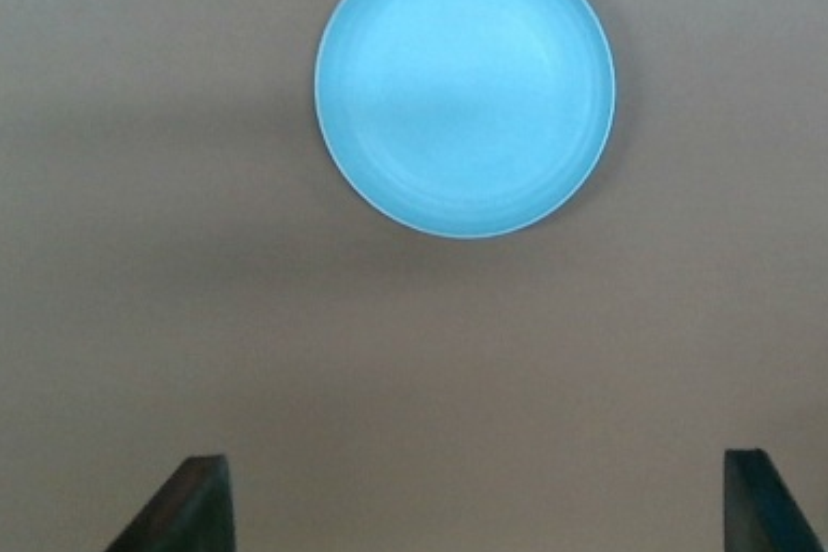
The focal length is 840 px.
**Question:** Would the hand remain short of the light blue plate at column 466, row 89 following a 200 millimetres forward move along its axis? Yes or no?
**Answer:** Yes.

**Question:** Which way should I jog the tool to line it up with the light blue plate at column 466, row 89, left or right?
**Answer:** The light blue plate at column 466, row 89? left.

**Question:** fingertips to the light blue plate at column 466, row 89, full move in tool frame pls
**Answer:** It's 32 millimetres left, 59 millimetres up and 418 millimetres forward in the gripper's frame.

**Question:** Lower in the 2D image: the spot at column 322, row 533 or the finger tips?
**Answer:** In the 2D image, the spot at column 322, row 533 appears lower than the finger tips.

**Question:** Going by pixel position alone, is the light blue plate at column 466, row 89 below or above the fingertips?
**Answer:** In the photo, the light blue plate at column 466, row 89 is above the fingertips.

